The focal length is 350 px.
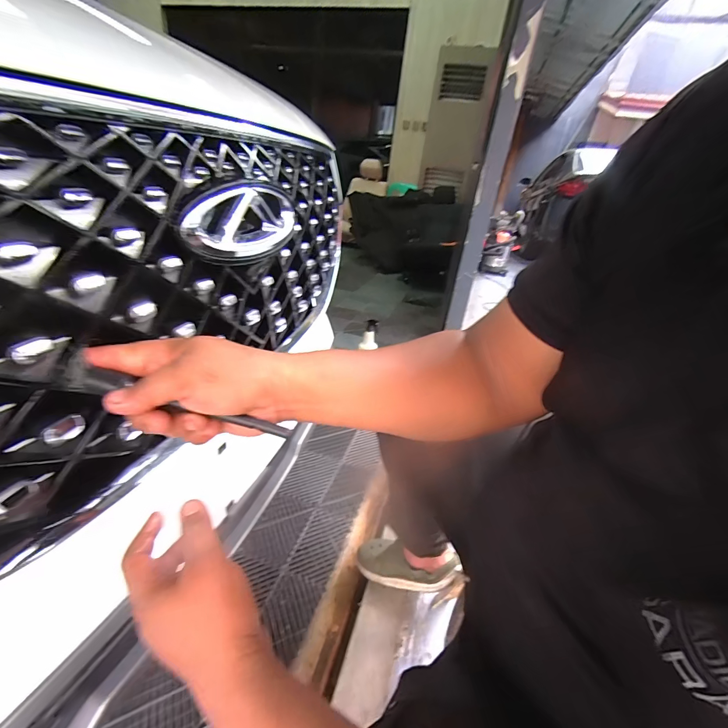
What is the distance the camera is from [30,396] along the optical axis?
25.8cm

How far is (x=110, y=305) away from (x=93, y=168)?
102 millimetres

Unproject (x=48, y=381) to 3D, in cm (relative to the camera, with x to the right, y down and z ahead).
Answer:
(-23.1, 1.3, 25.5)

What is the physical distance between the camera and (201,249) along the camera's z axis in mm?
350

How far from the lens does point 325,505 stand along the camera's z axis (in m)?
1.070

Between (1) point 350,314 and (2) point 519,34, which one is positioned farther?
(1) point 350,314

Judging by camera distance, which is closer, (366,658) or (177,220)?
(177,220)

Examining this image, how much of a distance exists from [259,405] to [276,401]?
0.014 meters

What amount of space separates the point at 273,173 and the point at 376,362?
347 mm

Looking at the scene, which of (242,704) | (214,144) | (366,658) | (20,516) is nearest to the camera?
(242,704)

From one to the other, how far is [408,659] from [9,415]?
86.2 centimetres

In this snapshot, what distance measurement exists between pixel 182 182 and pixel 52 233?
127 millimetres

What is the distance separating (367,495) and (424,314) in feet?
5.633

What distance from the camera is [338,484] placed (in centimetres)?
115.0

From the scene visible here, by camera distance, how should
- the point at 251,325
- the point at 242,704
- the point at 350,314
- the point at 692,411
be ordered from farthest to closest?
the point at 350,314, the point at 251,325, the point at 242,704, the point at 692,411

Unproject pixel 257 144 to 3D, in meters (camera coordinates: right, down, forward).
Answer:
(-0.140, -0.288, 0.458)

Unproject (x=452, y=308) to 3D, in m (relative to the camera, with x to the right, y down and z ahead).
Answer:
(0.512, -0.322, 2.012)

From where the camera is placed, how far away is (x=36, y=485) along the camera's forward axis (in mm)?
290

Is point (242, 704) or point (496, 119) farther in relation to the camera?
point (496, 119)

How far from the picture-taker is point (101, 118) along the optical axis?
0.264 m

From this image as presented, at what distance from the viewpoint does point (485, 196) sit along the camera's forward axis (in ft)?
5.882

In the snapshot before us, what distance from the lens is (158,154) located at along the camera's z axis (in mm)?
309

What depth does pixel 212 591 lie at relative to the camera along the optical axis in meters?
0.250
